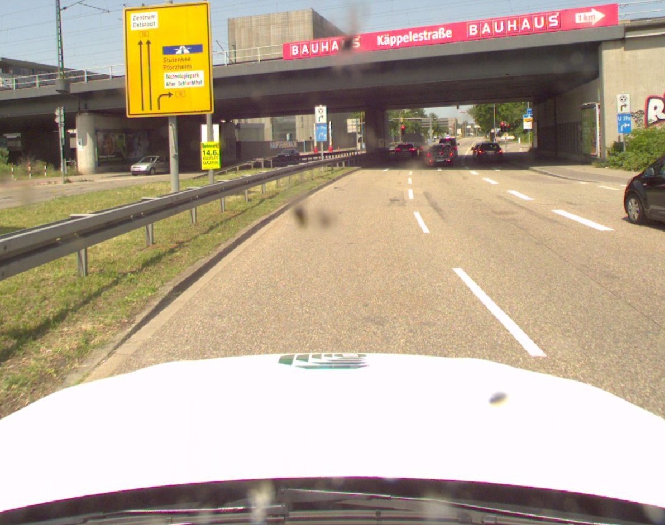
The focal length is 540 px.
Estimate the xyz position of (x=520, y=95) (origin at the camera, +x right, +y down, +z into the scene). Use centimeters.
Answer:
(1521, -1329, 4271)

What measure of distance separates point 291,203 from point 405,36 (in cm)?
1828

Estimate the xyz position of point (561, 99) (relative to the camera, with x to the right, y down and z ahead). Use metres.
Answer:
(16.31, -11.43, 37.59)

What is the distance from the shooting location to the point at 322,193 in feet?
59.4

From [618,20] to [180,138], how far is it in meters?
40.7

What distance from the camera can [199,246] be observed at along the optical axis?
8.09 metres

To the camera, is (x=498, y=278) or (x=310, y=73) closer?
(x=498, y=278)

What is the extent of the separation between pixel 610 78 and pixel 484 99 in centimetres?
2257

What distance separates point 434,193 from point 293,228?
8.41 meters

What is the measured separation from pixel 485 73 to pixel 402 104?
2142 cm

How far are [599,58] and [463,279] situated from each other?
25.6 metres

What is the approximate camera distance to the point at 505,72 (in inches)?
1131

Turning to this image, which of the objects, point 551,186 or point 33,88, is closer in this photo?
point 551,186

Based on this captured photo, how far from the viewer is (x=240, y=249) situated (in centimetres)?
857

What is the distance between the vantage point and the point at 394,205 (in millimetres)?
14520

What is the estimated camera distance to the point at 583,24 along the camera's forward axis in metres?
25.0

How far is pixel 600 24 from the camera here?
81.2 feet

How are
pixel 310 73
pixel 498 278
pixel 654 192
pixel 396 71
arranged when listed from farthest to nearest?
1. pixel 310 73
2. pixel 396 71
3. pixel 654 192
4. pixel 498 278

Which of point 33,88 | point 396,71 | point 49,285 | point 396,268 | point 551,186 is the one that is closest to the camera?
point 49,285

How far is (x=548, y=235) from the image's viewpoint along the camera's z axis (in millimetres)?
9947

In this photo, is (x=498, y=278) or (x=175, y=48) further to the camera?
(x=175, y=48)

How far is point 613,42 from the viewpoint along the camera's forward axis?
24914 millimetres

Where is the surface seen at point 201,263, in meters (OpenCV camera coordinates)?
(-1.68, -0.01, 7.00)
